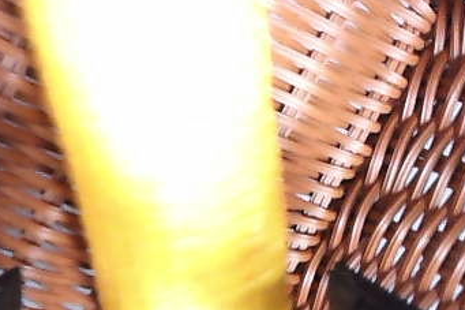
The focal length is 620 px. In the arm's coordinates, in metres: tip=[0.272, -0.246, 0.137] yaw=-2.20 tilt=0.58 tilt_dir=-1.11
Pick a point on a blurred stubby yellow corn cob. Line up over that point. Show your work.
Blurred stubby yellow corn cob: at (168, 172)
Going straight down, the gripper lands at: (166, 284)
Error right in the image ≈ -0.003 m
Error up in the image ≈ 0.024 m
Image right, in the arm's axes = (cos(yaw), sin(yaw)) = (cos(-2.20), sin(-2.20)) = (-0.589, -0.808)
Image up, in the arm's axes = (-sin(yaw), cos(yaw)) = (0.808, -0.589)
Move = error right * image right + error up * image up = -0.003 * (-0.589, -0.808) + 0.024 * (0.808, -0.589) = (0.021, -0.012) m
New position = tip + move = (0.272, -0.246) + (0.021, -0.012) = (0.293, -0.258) m
Length of the move = sqrt(0.021^2 + (-0.012)^2) = 0.024 m
Lined up before moving (within 0.02 m)? 0.024 >= 0.02, so no
